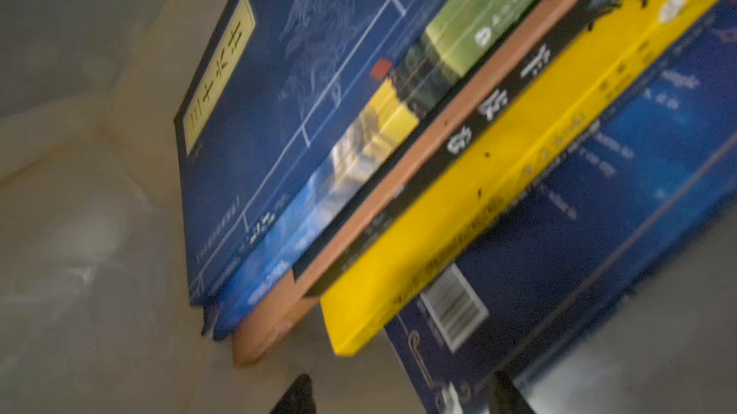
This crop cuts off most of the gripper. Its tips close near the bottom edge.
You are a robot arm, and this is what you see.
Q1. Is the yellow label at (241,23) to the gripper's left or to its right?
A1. left

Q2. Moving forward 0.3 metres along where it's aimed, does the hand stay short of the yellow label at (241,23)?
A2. Nope.

